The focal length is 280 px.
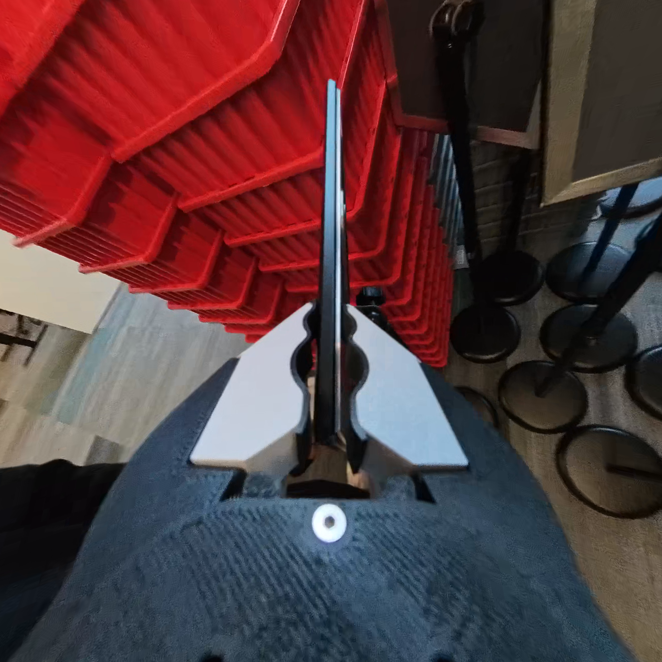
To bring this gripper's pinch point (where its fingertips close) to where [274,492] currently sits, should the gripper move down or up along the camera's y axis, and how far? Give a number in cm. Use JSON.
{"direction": "down", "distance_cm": 4.8}

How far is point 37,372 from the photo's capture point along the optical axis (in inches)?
127.43

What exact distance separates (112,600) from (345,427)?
0.082 meters

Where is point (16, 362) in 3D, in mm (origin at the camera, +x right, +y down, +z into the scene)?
(-4243, 420, 3742)

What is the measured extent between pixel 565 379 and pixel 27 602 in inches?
47.79

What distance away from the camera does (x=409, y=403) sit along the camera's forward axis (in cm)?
7.8

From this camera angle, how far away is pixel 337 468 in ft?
3.925

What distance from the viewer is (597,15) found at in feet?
0.567

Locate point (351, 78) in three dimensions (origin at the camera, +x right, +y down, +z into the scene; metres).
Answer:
(0.027, -0.325, 0.356)

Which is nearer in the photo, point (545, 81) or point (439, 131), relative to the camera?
point (545, 81)

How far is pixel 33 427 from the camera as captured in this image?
2.761 meters

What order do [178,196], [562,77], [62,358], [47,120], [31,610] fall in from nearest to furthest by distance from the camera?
[31,610]
[562,77]
[47,120]
[178,196]
[62,358]

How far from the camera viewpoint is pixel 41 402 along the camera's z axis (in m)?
2.879

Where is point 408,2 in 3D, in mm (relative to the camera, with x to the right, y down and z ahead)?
(92, -391, 331)

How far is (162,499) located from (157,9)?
0.335m

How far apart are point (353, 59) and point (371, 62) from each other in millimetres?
98

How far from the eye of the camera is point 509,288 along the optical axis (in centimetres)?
109.3

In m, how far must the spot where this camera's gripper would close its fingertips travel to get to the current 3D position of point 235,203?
0.340

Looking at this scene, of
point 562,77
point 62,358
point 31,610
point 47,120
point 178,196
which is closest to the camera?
point 31,610

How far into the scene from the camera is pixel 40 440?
2.590 meters

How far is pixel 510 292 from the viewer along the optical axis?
108.4 cm

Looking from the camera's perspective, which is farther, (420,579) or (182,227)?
(182,227)

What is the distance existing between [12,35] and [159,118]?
0.395 ft

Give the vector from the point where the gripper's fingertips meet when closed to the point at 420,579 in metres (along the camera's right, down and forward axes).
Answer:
(0.014, 0.053, -0.109)

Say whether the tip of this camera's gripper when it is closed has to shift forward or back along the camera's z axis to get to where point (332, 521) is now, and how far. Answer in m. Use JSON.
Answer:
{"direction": "back", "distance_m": 0.100}

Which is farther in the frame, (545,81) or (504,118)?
(504,118)

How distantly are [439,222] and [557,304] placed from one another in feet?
1.832
